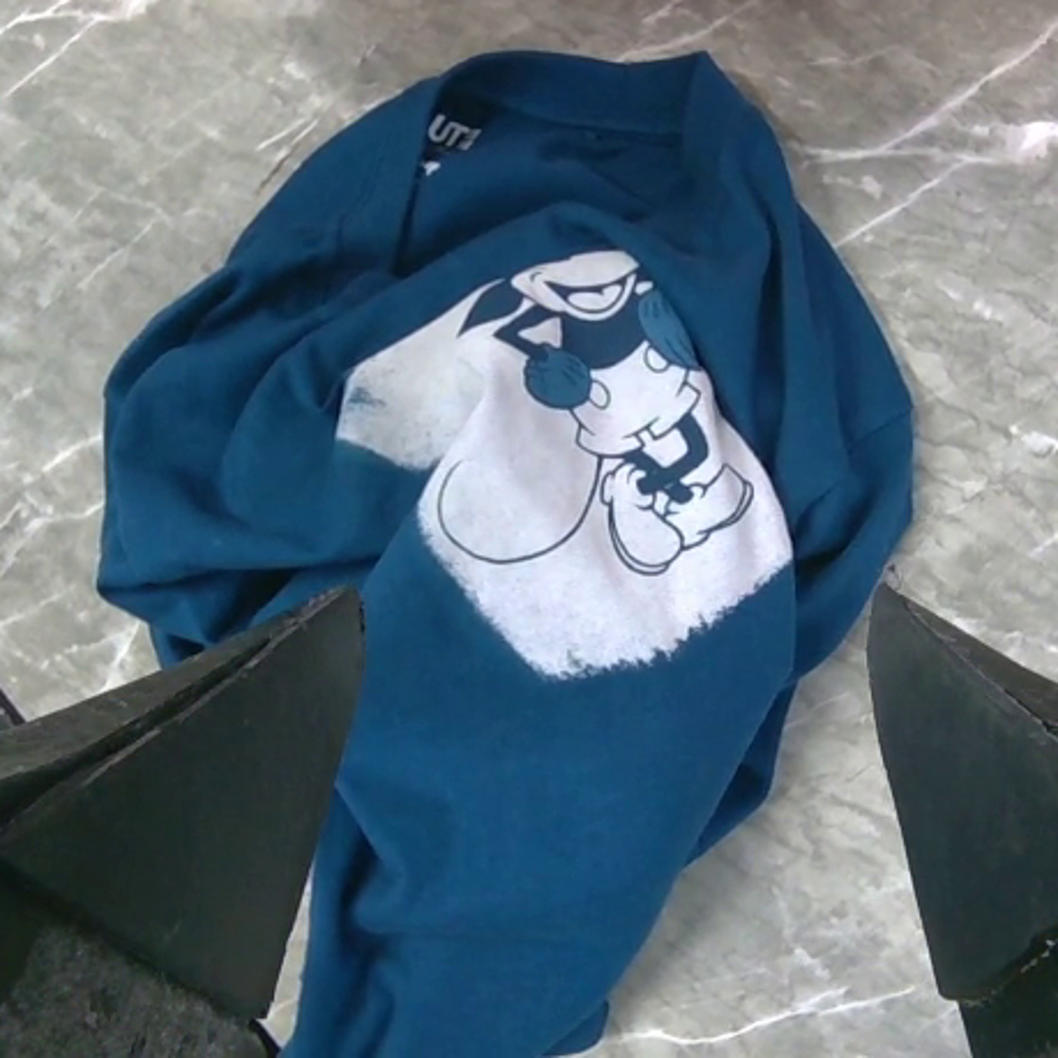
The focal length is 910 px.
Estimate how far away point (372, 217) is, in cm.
33.6
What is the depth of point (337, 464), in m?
0.30
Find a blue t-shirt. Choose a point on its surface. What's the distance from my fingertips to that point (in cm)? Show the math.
Where the fingertips would meet: at (609, 612), depth ≈ 14.9 cm
Blue t-shirt: at (535, 372), depth ≈ 25.9 cm
Ahead = object depth - fingertip depth = 25.9 - 14.9 = 11.0 cm
Right of the fingertips ≈ -2.5 cm
Down from the fingertips ≈ -5.5 cm
Total distance = sqrt(ahead^2 + right^2 + down^2) = sqrt(11.0^2 + (-2.5)^2 + (-5.5)^2) = 12.5 cm
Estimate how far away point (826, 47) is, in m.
0.33
